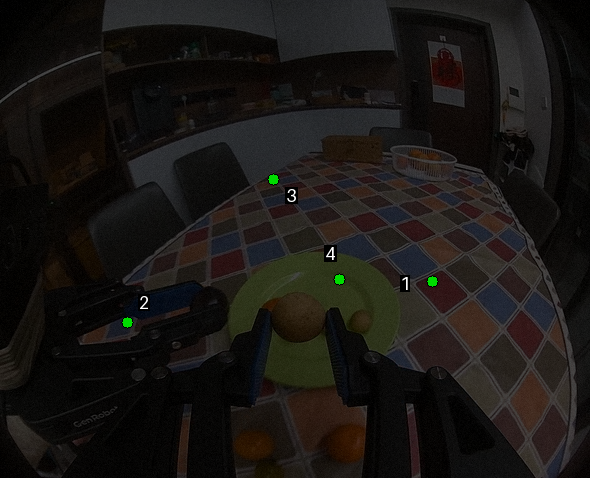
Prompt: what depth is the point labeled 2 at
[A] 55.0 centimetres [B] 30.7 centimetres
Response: B

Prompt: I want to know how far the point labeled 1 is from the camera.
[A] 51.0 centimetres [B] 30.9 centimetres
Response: B

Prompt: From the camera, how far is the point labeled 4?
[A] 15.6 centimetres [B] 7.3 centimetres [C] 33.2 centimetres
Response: C

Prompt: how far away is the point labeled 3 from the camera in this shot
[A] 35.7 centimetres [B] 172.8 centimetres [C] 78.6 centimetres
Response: C

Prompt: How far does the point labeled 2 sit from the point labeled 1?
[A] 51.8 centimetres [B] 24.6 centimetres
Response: A

